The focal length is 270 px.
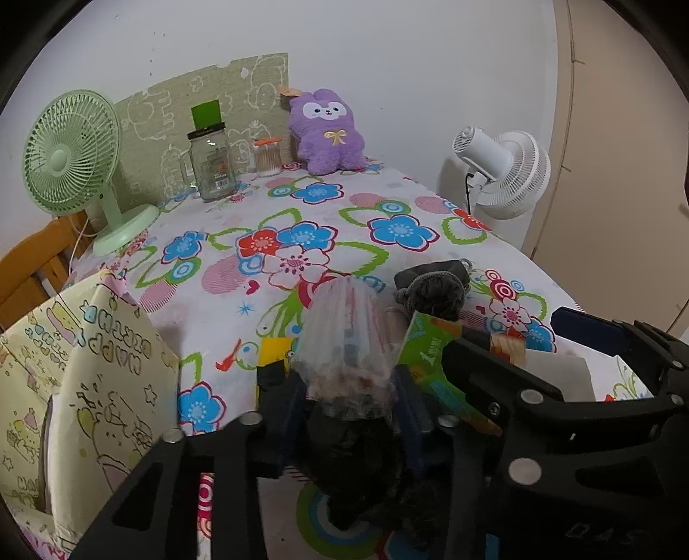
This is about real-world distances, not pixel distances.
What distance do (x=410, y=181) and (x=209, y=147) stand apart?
0.359 metres

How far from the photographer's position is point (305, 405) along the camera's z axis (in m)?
0.099

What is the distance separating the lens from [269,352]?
0.181m

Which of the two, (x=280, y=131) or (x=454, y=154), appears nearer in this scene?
(x=280, y=131)

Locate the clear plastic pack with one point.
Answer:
(346,340)

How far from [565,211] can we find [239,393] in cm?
126.8

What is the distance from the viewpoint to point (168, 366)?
15.4 centimetres

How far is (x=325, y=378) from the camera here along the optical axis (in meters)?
0.102

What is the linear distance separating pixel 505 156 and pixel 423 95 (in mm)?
276

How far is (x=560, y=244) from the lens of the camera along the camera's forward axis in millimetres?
879

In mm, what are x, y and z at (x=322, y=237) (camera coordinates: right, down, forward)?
(-28, -73, 295)

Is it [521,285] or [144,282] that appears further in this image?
[144,282]

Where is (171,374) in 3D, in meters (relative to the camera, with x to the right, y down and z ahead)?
(-0.126, 0.053, 0.154)

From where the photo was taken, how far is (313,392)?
102 millimetres

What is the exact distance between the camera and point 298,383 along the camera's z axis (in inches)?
3.84

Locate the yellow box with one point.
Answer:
(86, 379)

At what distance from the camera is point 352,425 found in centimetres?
9.7

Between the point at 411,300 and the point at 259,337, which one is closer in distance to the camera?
the point at 411,300

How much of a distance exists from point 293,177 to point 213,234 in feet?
0.723
